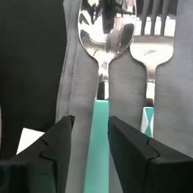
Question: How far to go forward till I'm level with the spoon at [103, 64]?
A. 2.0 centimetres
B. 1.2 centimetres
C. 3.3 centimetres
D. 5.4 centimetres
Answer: C.

